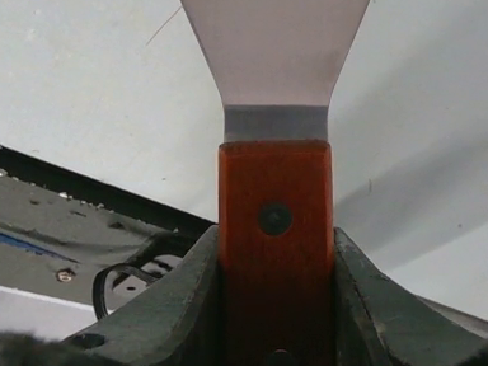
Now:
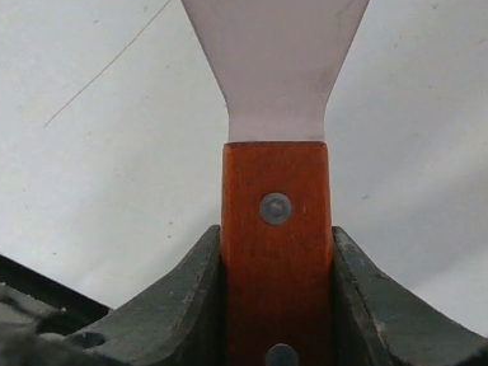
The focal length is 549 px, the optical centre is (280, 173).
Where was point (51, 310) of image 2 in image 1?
[163, 232]
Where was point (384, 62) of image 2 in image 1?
out of view
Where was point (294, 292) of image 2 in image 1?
moved
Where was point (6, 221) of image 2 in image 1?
[111, 151]
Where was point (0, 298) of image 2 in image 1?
[110, 224]
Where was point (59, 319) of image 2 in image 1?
[172, 239]
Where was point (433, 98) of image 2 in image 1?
out of view
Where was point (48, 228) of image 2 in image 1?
[157, 154]
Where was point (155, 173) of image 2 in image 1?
hidden
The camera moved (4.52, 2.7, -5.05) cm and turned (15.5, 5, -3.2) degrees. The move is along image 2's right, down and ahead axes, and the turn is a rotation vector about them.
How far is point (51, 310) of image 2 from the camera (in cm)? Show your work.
In image 1: (163, 232)
Lens distortion: small
With the camera's turn undone = (163, 232) rotated by (-15.5, -5, 3.2) degrees = (94, 385)
Parallax in y = 385 − 310 = 75 px
Pixels from centre = 385 − 173 = 212 px
Depth = (focal length × move down − pixels from centre × move ahead) ÷ parallax = (549 × 2.7 − 212 × (-5.05)) ÷ 75 = (1482.3 − (-1070.6)) ÷ 75 = 2552.9 ÷ 75 = 34.0 cm
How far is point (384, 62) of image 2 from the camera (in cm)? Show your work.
In image 1: out of view, so can't triangulate
Depth ≈ 25.9 cm
